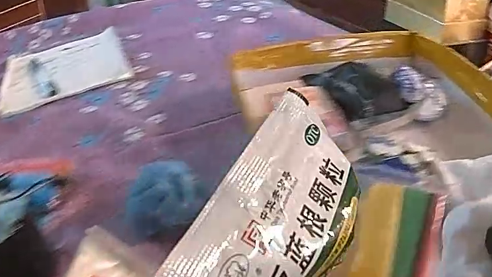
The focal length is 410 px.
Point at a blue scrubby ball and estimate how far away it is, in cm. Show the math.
Position in the image: (165, 200)
Opposite edges: (156, 162), (171, 230)
Size in the image = sqrt((171 - 156)^2 + (230 - 162)^2) = 70 px
True size ≈ 4.6 cm
Distance = focal length * true size / size in the image = 410 * 4.6 / 70 = 26.9 cm
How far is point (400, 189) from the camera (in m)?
0.237
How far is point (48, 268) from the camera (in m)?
0.235
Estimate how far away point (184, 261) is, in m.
0.081
